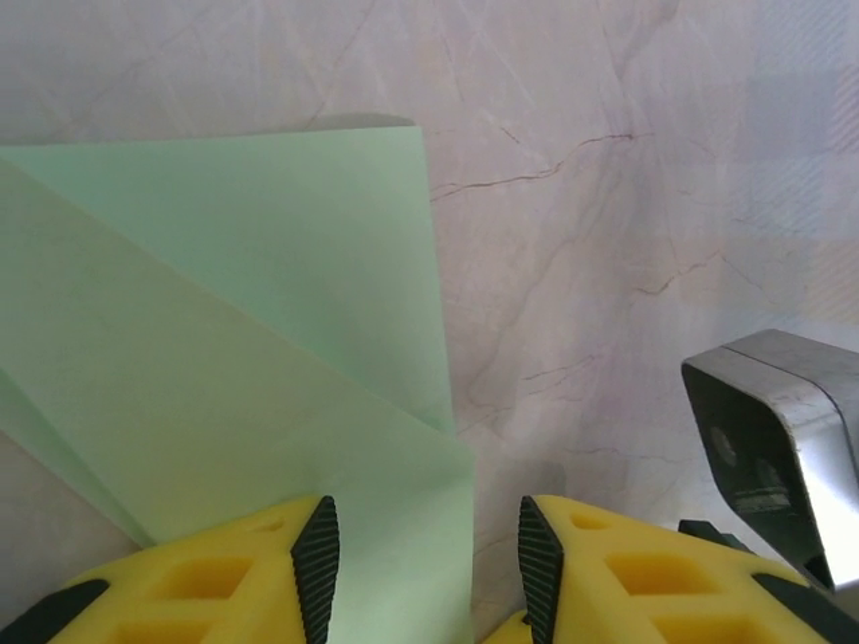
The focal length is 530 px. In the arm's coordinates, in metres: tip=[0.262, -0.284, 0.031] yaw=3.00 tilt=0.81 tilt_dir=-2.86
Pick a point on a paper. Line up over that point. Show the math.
Paper: pixel (201, 416)
Going straight down, the gripper lands at: (379, 497)
Offset right in the picture ≈ -0.033 m
Offset up in the picture ≈ 0.024 m
Picture right, in the arm's axes = (cos(yaw), sin(yaw)) = (cos(3.00), sin(3.00)) = (-0.990, 0.141)
Picture up, in the arm's axes = (-sin(yaw), cos(yaw)) = (-0.141, -0.990)
Move = offset right * picture right + offset up * picture up = -0.033 * (-0.990, 0.141) + 0.024 * (-0.141, -0.990) = (0.029, -0.028) m
Target = tip + move = (0.262, -0.284) + (0.029, -0.028) = (0.291, -0.312) m
Length of the move = sqrt(0.029^2 + (-0.028)^2) = 0.040 m
Lined up to begin with (within 0.02 m)? 0.040 >= 0.02, so no
